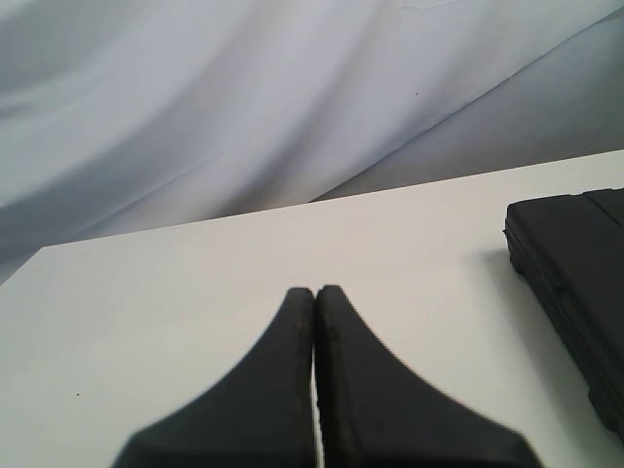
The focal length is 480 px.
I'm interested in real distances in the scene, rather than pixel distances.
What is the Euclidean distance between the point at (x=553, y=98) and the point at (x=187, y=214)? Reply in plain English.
Measured point to point, the point at (x=553, y=98) and the point at (x=187, y=214) are 756 millimeters apart.
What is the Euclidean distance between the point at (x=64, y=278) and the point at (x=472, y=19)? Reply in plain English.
Measured point to point, the point at (x=64, y=278) and the point at (x=472, y=19) are 786 millimeters apart.
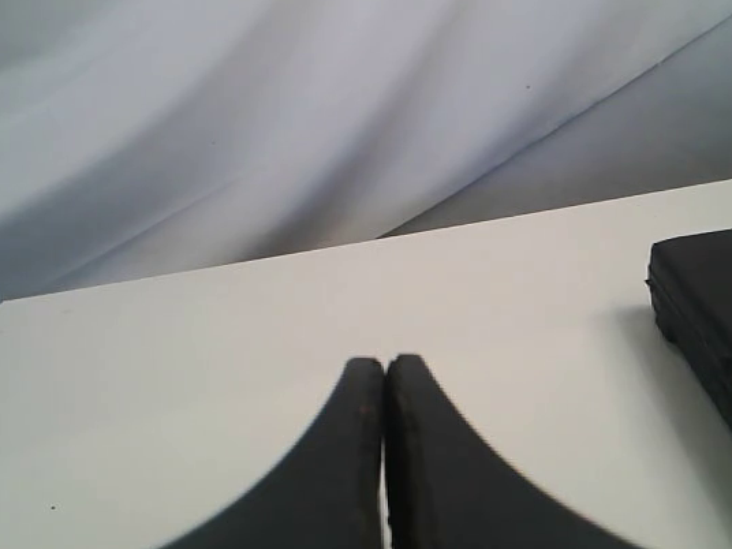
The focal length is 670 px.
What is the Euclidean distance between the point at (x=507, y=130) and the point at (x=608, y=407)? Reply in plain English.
Measured point to point, the point at (x=507, y=130) and the point at (x=608, y=407) are 582 millimeters apart.
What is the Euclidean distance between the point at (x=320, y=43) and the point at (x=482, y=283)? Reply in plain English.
Measured point to point, the point at (x=320, y=43) and the point at (x=482, y=283) are 453 millimeters apart.
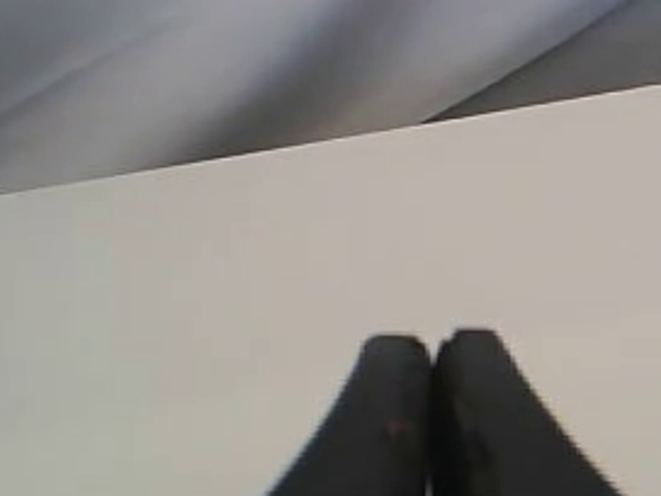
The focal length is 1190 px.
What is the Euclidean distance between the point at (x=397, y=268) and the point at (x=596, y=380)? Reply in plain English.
Measured point to point, the point at (x=397, y=268) and the point at (x=596, y=380) are 140 millimeters apart.
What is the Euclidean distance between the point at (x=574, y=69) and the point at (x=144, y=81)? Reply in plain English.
Measured point to point, the point at (x=574, y=69) and the point at (x=144, y=81) are 354 millimeters apart.
